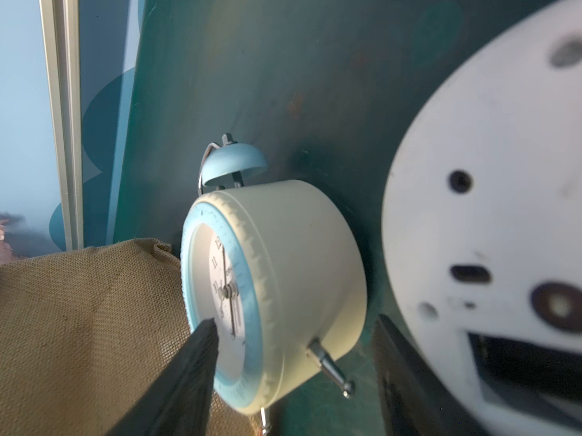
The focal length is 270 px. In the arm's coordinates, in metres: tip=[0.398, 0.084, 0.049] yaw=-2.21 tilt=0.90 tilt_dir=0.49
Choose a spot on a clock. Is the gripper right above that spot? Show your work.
Clock: at (277, 290)
Going straight down, the gripper lands at: (287, 343)
Offset right in the image ≈ -0.001 m
Offset up in the image ≈ 0.020 m
Image right, in the arm's axes = (cos(yaw), sin(yaw)) = (cos(-2.21), sin(-2.21)) = (-0.597, -0.803)
Image up, in the arm's axes = (-sin(yaw), cos(yaw)) = (0.803, -0.597)
Move = offset right * image right + offset up * image up = -0.001 * (-0.597, -0.803) + 0.020 * (0.803, -0.597) = (0.017, -0.011) m
Target = tip + move = (0.398, 0.084) + (0.017, -0.011) = (0.415, 0.073) m
Distance to move = sqrt(0.017^2 + (-0.011)^2) = 0.02025 m
Lined up (within 0.02 m)? 0.02025 >= 0.02, so no
